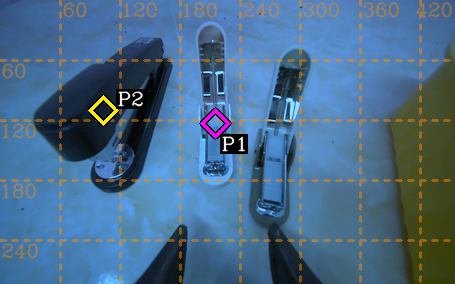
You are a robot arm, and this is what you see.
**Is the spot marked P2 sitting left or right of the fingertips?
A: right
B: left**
B

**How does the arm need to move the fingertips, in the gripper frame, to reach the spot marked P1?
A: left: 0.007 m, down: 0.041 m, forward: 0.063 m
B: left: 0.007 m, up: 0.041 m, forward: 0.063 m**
B

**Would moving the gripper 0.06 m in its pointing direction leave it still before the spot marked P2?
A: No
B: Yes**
A

